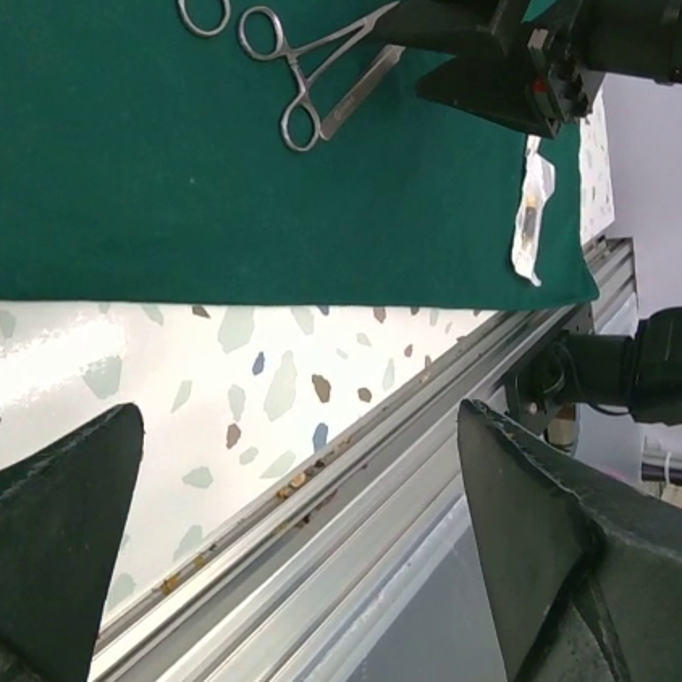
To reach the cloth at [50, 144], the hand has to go left.
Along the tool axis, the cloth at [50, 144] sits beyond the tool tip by 10.5 cm.
